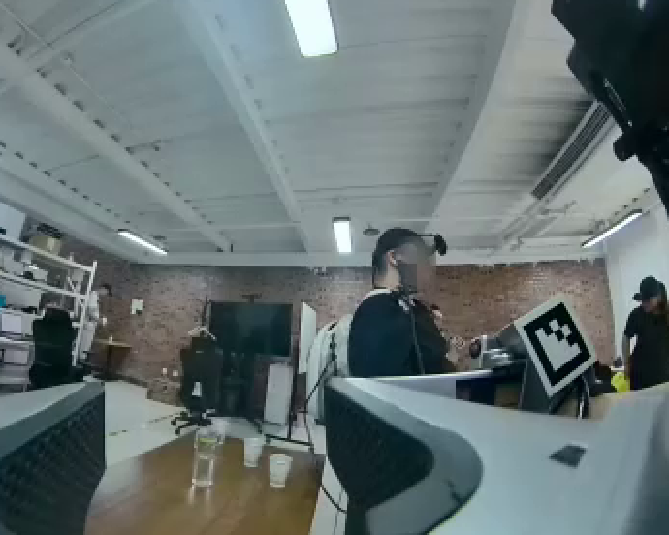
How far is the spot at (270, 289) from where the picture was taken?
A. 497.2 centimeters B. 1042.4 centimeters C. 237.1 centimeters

A

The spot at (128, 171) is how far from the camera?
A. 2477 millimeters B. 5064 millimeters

A

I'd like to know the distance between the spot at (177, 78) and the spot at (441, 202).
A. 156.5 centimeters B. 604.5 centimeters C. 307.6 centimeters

C

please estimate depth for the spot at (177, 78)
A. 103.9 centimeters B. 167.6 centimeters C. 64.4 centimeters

B

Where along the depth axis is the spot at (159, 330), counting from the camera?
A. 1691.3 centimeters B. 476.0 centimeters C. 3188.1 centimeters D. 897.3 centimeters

B

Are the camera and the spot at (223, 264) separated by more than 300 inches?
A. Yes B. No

B

